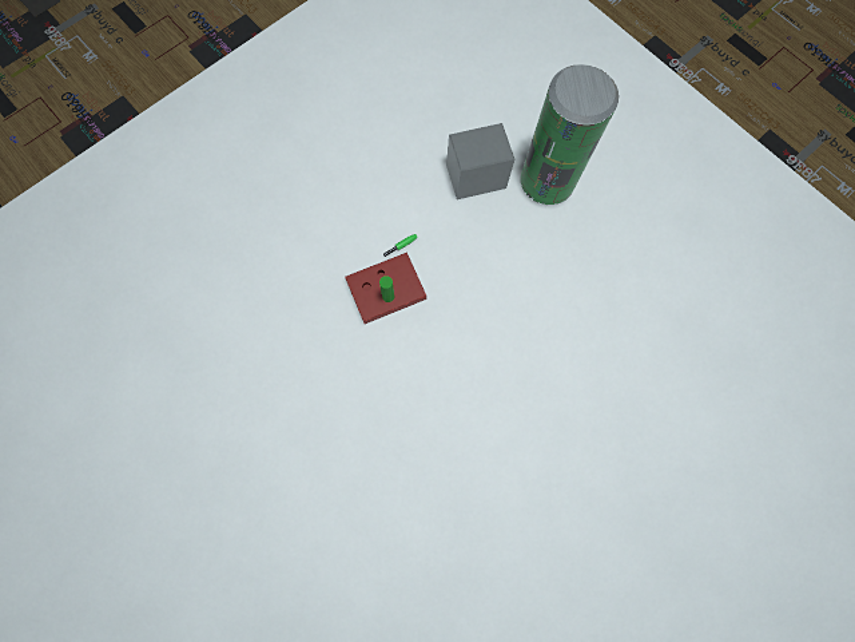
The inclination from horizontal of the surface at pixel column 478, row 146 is 0 degrees.
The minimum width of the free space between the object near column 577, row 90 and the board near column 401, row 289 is 12.9 cm.
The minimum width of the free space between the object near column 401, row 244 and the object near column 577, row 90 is 11.3 cm.
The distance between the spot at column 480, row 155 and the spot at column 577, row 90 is 10.4 cm.
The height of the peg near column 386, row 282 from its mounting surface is 3.8 cm.
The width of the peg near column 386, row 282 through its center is 1.1 cm.
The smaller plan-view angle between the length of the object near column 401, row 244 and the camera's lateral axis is 34 degrees.
